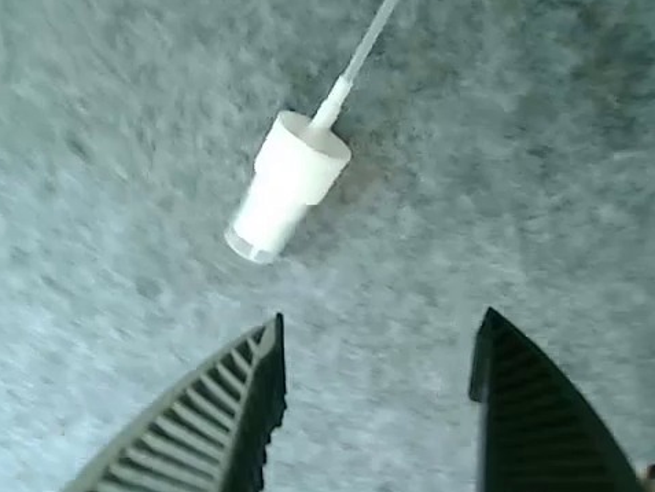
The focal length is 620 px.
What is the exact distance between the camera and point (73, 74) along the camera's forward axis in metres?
0.190

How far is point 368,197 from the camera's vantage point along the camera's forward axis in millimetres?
179

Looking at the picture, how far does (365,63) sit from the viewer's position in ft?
0.559

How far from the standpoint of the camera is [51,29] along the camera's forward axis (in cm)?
18.8

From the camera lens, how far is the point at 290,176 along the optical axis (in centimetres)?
17.4

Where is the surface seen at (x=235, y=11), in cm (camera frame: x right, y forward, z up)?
(-2.5, 17.4, 6.4)

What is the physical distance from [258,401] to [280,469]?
115 mm

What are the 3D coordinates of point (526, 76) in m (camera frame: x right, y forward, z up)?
(0.052, 0.162, 0.044)

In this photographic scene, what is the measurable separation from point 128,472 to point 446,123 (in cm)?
12.1

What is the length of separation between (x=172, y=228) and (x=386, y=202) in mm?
68

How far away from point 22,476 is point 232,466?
0.607 feet

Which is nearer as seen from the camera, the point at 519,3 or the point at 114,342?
the point at 519,3

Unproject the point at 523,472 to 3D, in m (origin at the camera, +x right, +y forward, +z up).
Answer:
(0.028, 0.085, -0.032)

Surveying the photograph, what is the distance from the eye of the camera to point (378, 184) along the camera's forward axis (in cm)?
17.8

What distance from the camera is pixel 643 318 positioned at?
170mm

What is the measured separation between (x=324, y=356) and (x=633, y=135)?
0.357ft

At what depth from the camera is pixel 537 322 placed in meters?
0.177

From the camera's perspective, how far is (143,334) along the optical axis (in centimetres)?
20.8

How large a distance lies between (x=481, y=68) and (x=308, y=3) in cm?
4.9
